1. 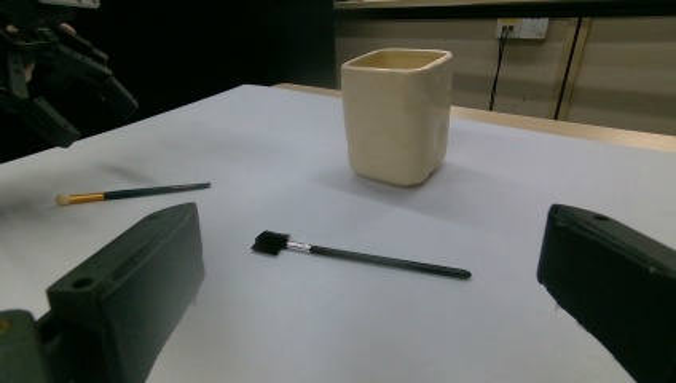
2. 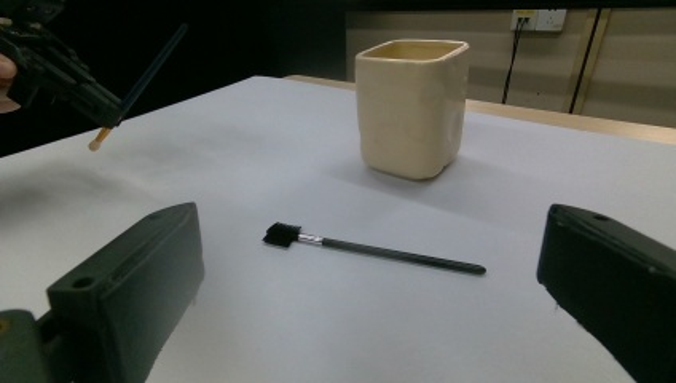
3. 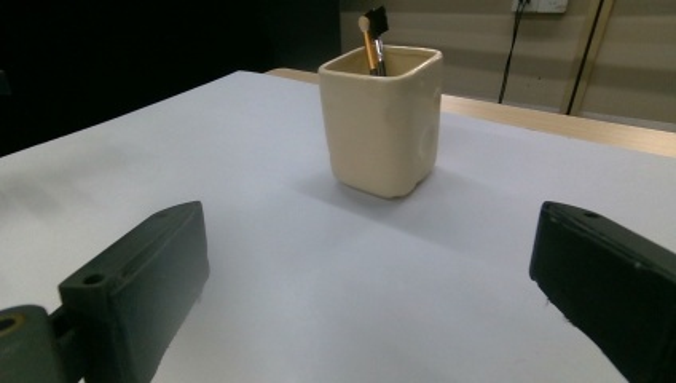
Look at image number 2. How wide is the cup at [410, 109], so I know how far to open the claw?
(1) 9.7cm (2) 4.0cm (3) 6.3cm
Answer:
1
